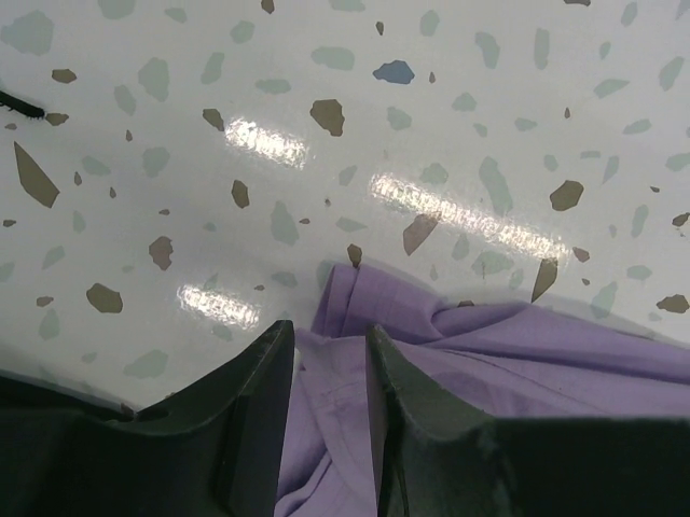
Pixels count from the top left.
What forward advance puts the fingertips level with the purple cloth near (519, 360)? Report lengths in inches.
1 inch
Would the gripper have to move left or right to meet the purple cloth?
Right
